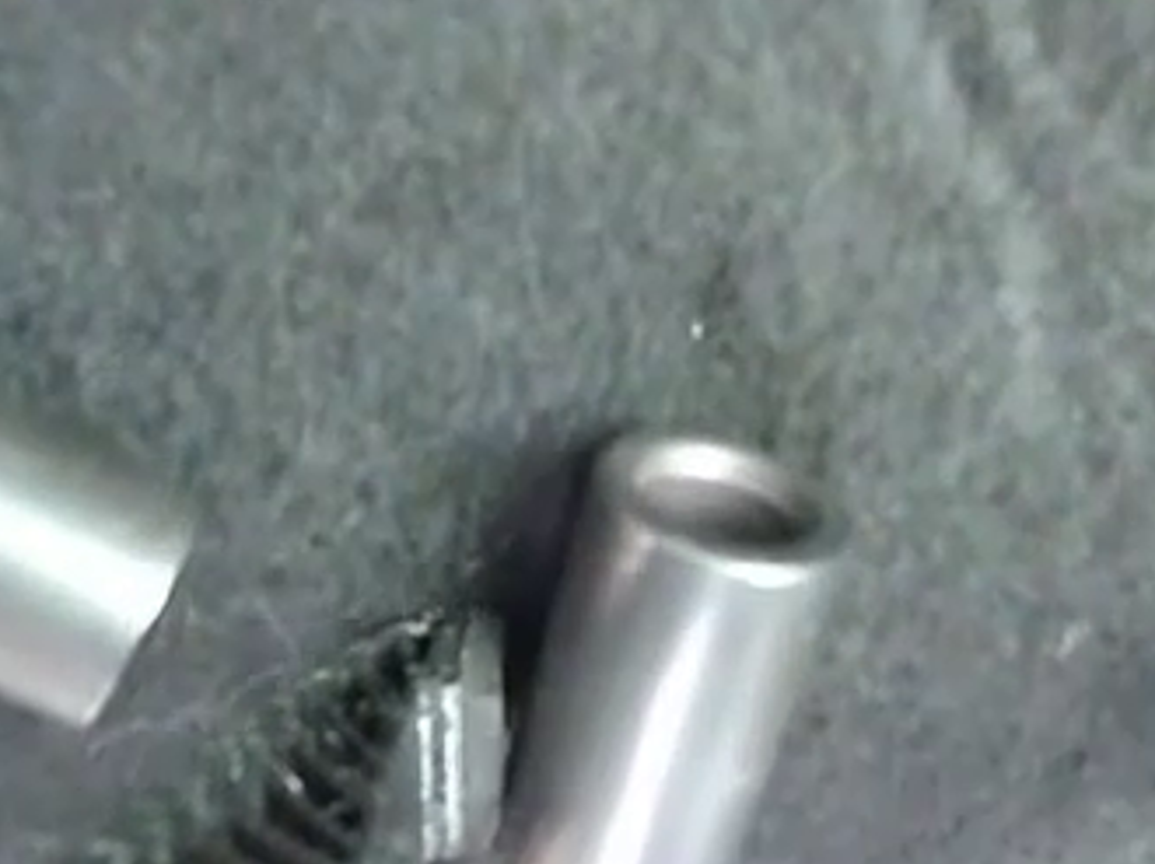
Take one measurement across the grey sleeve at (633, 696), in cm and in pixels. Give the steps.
Actual span ≈ 1.9 cm
Endpoints: (537, 667), (778, 741)
Apparent span = √((778 - 537)² + (741 - 667)²) = 252 px
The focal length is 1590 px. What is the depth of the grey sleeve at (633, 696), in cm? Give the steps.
Depth = focal length · actual span / apparent span = 1590 · 1.9 / 252 = 12.0 cm
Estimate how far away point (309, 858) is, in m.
0.10
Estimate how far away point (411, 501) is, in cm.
12.7
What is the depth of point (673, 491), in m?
0.12
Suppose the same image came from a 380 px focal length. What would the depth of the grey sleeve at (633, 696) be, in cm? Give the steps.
Depth = focal length · actual span / apparent span = 380 · 1.9 / 252 = 2.9 cm
